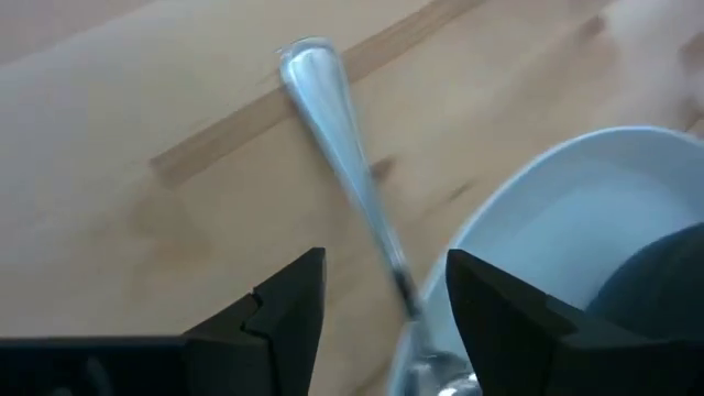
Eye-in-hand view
(1) Need the left-right offset of the round white plate at pixel column 607, row 193 wrt the fingertips.
(A) 5 in to the left
(B) 5 in to the right
Solution: B
(2) Is the silver spoon at pixel column 438, row 372 rightward of where the gripper currently is?
(A) No
(B) Yes
Solution: B
(3) From the tips of the fingers, how far forward along the approach axis is the round white plate at pixel column 607, row 193?
(A) 12 in
(B) 6 in
(C) 3 in
Solution: C
